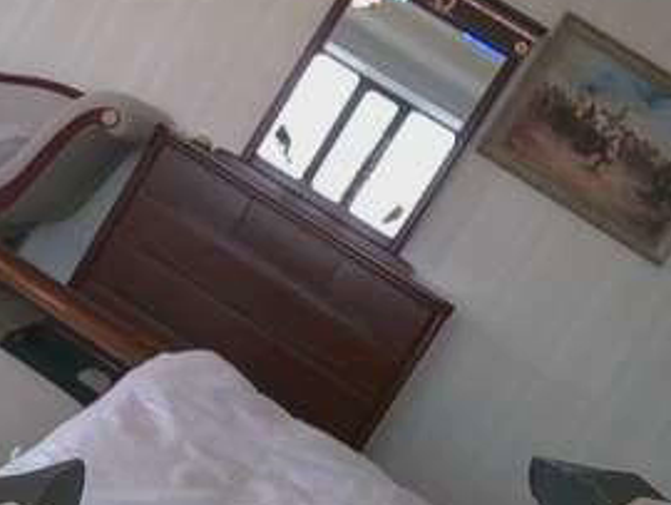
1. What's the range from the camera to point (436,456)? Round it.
around 380 cm
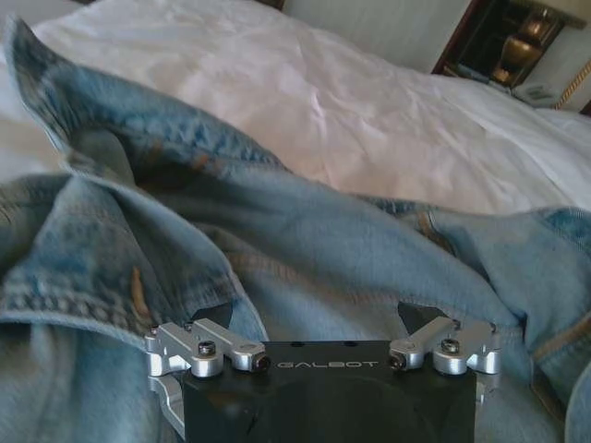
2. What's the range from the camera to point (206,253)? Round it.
around 24 cm
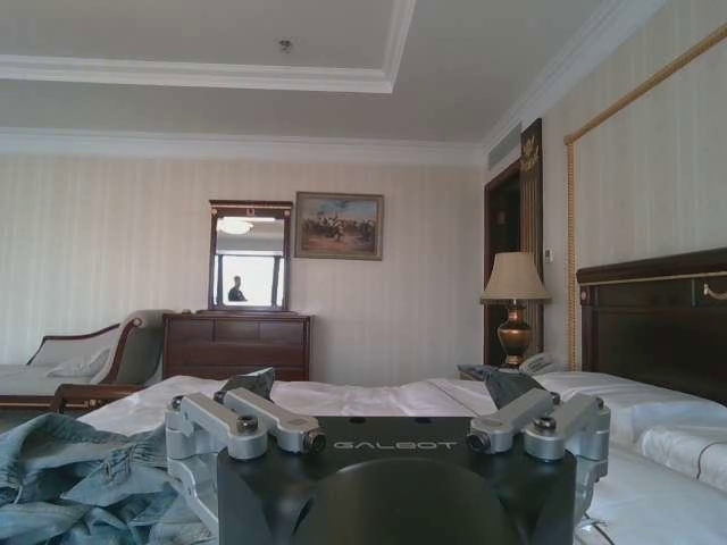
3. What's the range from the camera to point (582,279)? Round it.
around 232 cm
